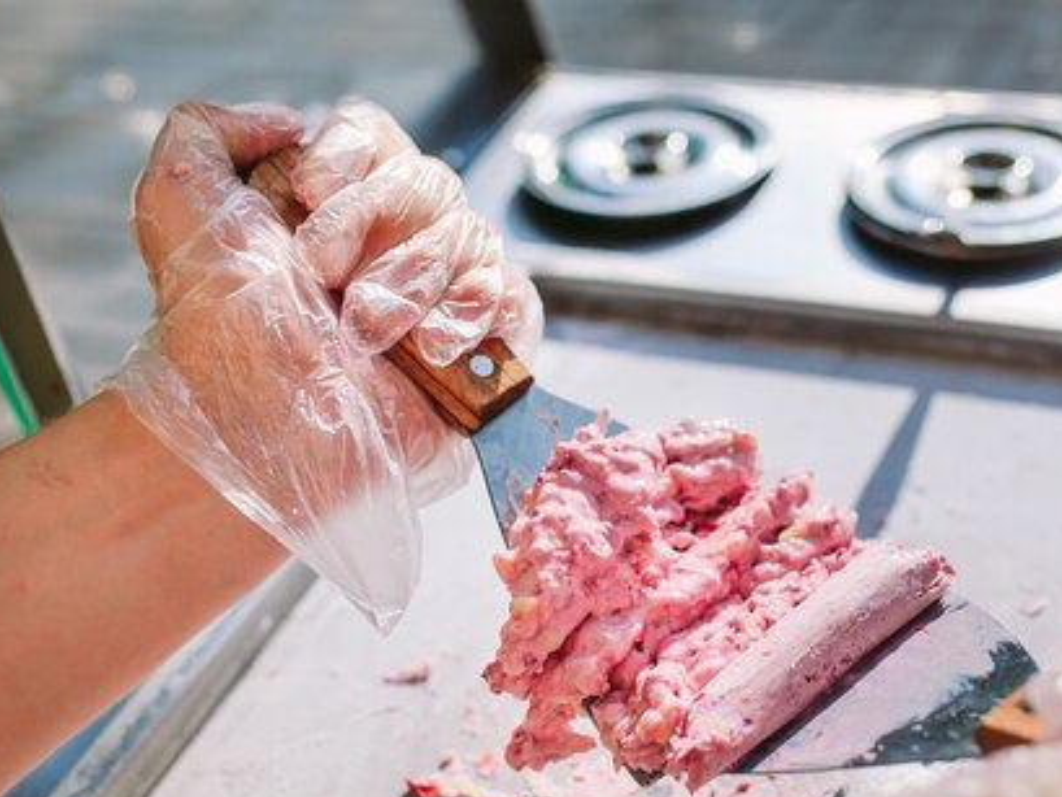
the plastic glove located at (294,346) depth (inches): 29.8
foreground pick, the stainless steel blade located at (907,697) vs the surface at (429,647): stainless steel blade located at (907,697)
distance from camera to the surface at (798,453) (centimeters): 90.9
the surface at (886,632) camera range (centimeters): 70.7
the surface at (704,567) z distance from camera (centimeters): 73.9
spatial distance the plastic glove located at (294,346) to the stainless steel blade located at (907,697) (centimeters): 24.9
